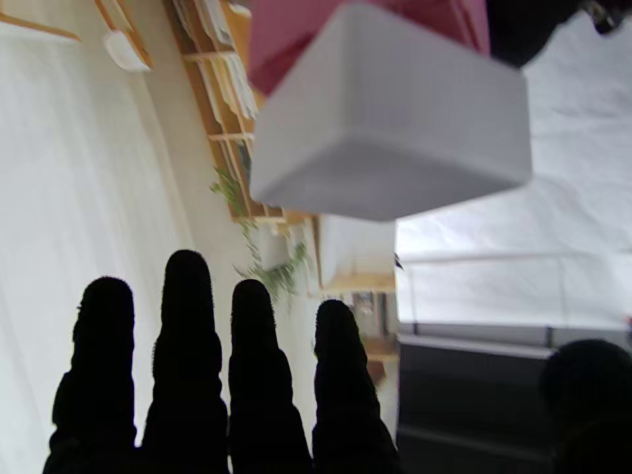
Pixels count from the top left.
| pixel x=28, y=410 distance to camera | 25.6 centimetres. |
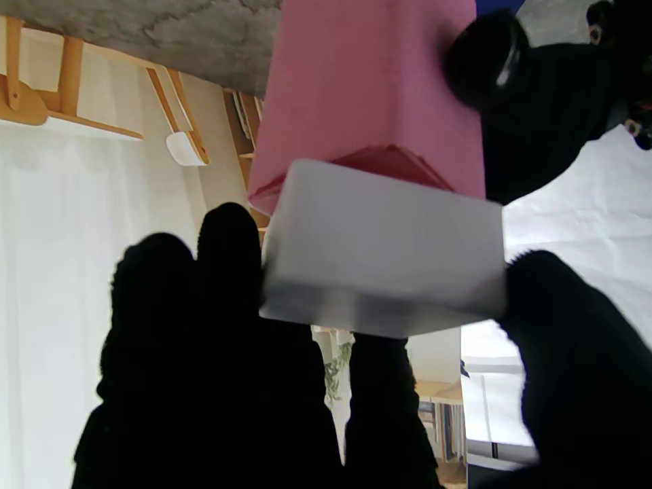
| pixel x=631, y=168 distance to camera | 137.4 centimetres. |
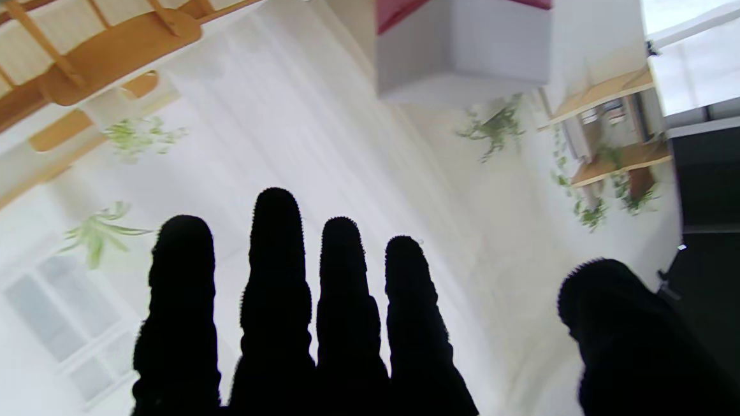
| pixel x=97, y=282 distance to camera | 35.1 centimetres. |
